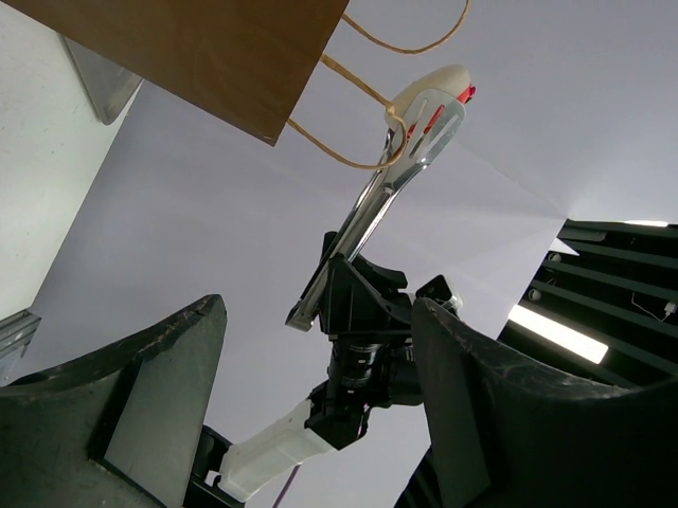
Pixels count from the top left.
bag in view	YES
